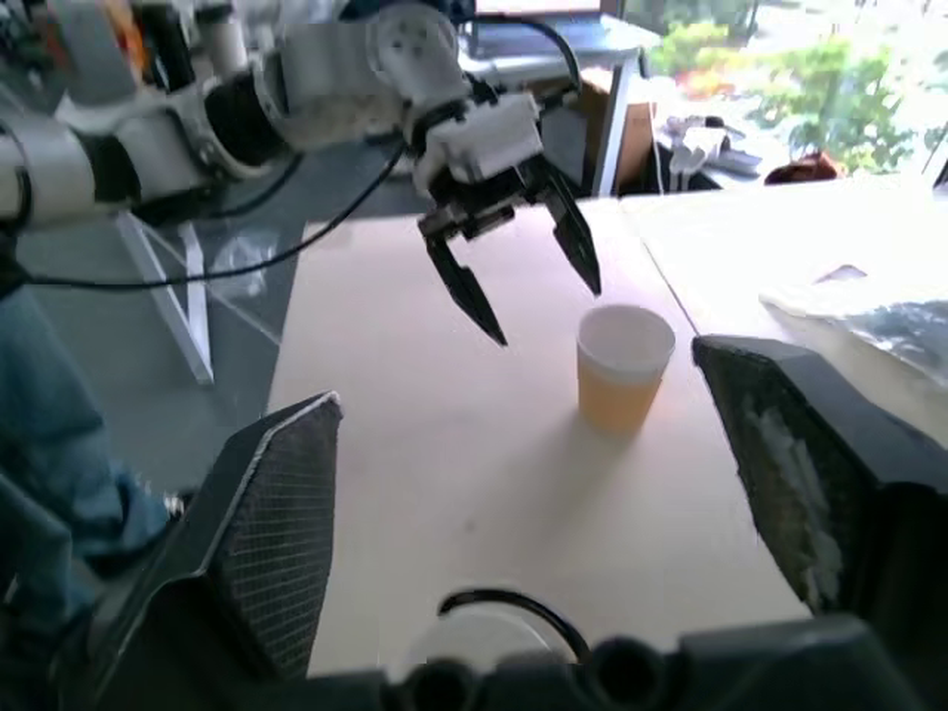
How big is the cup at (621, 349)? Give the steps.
Actual span ≈ 9.8 cm
Endpoints: (593, 423), (638, 307)
Apparent span = √((638 − 593)² + (423 − 307)²) = 124 px
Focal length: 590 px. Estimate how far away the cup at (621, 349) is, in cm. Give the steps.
Distance = focal length × actual span / apparent span = 590 × 9.8 / 124 = 46.6 cm
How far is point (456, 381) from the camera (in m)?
0.50
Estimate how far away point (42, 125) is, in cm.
32.9
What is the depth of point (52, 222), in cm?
34.3
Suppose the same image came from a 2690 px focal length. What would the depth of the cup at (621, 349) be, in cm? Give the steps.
Distance = focal length × actual span / apparent span = 2690 × 9.8 / 124 = 212.6 cm
